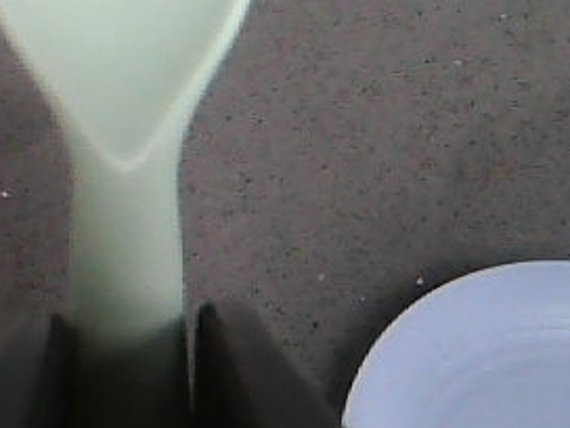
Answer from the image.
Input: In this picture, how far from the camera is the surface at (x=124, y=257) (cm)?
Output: 11
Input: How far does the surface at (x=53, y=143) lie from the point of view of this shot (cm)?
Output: 55
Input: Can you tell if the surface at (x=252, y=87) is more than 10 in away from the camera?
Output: yes
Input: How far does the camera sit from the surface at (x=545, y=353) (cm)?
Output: 49
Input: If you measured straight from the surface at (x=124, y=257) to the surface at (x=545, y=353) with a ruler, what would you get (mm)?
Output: 405
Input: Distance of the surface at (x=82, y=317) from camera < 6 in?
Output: yes
